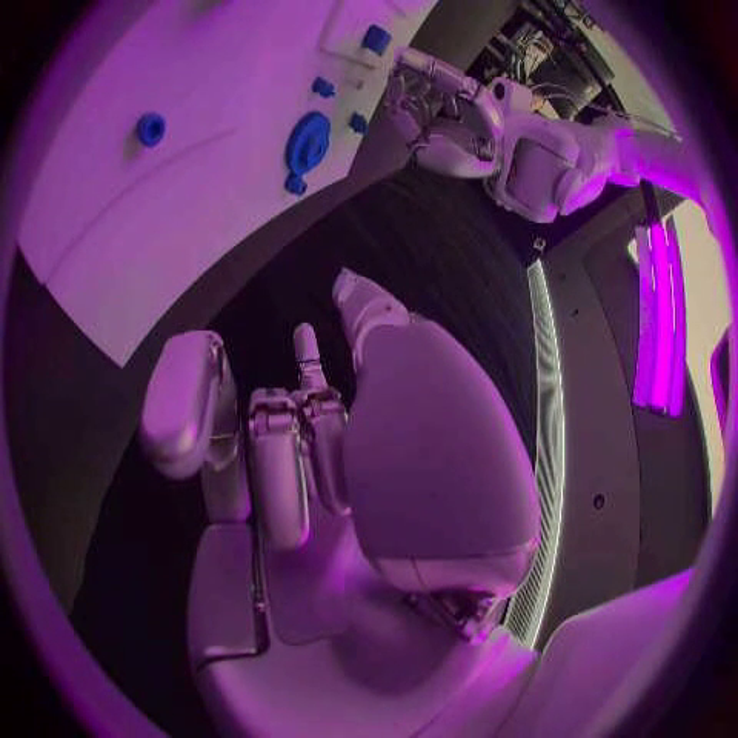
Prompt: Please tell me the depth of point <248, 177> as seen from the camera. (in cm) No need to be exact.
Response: about 14 cm

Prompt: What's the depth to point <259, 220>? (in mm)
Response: about 199 mm

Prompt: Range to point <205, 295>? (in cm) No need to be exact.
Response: about 20 cm

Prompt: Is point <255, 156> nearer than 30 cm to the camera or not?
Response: yes

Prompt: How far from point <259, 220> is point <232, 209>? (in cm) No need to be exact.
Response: about 5 cm

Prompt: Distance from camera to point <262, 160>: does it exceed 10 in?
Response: no

